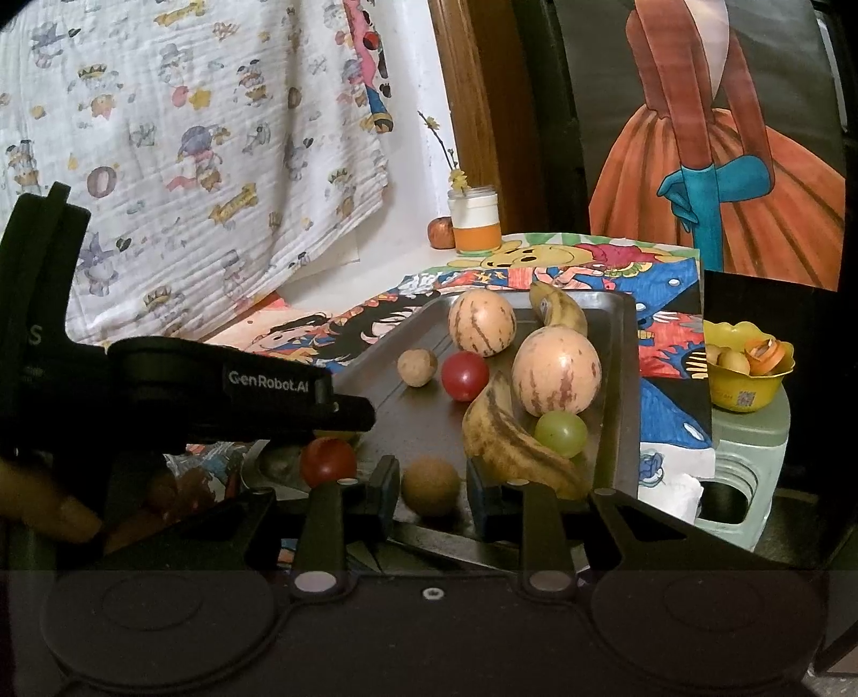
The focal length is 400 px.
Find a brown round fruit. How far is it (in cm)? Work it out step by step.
Pixel: (418, 364)
Endpoints: (402, 380), (431, 351)
Apparent size = √((431 - 402)² + (380 - 351)²) = 41 px
Physical size ≈ 2.8 cm
Depth = focal length · physical size / apparent size = 400 · 2.8 / 41 = 27.3 cm
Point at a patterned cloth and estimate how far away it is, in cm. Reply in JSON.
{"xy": [213, 134], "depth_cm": 36.5}
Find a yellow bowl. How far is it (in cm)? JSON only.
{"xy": [737, 393], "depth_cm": 51.3}
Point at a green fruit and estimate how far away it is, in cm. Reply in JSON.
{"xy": [561, 431], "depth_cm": 18.2}
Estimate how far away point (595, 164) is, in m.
0.735
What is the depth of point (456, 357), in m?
0.259
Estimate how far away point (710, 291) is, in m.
0.704
